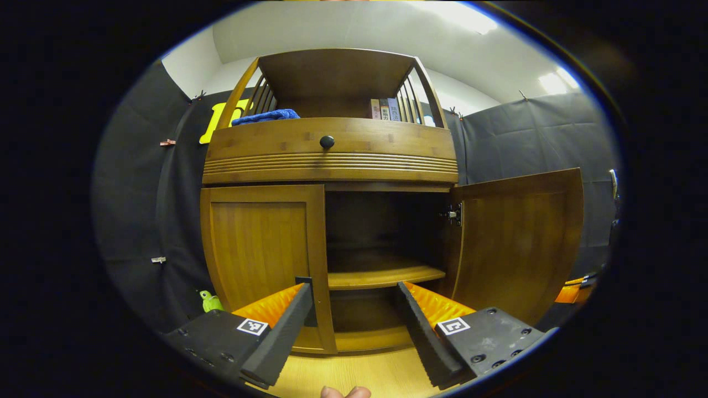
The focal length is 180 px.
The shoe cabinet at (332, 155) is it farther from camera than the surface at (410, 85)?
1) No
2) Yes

1

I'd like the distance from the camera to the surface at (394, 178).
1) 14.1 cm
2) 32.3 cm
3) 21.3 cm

2

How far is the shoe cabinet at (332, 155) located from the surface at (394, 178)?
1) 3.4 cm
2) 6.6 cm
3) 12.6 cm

3

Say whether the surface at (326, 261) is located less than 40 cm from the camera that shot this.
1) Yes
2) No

1

